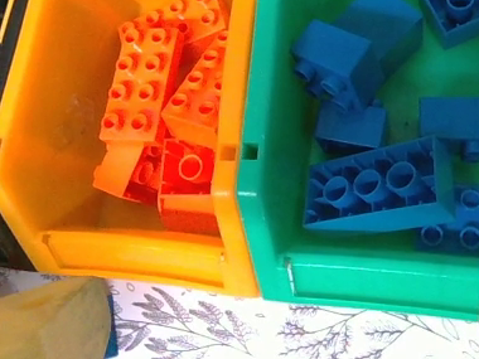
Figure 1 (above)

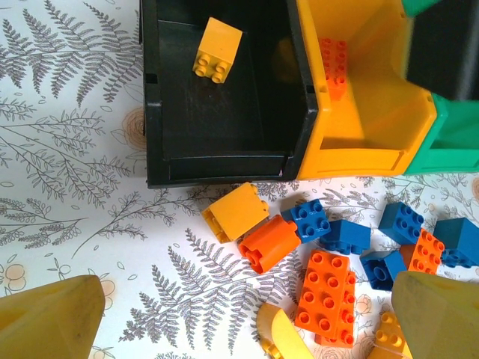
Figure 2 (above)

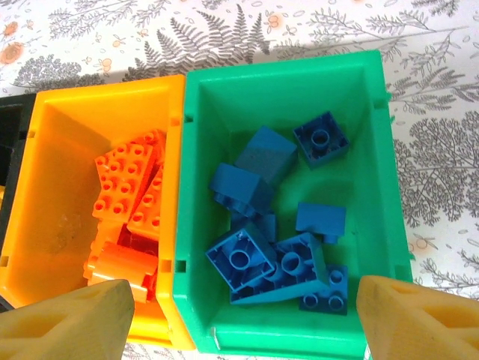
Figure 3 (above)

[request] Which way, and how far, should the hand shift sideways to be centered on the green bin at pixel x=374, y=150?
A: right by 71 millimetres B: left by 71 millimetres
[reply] A: right by 71 millimetres
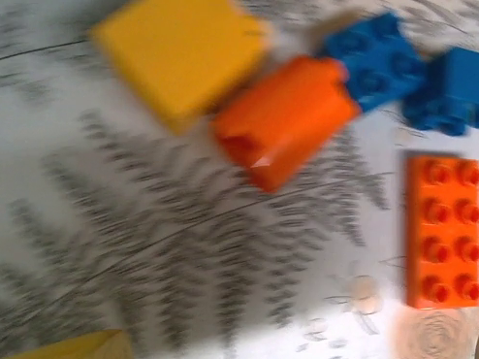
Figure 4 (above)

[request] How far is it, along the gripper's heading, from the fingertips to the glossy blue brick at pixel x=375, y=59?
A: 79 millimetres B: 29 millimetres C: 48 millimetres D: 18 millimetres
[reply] A: 79 millimetres
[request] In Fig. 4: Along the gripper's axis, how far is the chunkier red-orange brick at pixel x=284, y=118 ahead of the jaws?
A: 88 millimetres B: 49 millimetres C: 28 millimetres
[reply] B: 49 millimetres
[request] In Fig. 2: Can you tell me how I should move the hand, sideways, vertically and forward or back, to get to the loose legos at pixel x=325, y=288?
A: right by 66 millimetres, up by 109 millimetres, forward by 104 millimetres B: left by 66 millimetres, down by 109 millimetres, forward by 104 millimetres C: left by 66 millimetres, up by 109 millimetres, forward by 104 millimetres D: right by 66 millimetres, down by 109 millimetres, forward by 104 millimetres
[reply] D: right by 66 millimetres, down by 109 millimetres, forward by 104 millimetres
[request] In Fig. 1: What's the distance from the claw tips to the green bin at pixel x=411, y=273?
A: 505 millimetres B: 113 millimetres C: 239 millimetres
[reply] B: 113 millimetres
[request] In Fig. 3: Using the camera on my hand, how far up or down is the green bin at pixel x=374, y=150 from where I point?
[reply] up by 20 millimetres
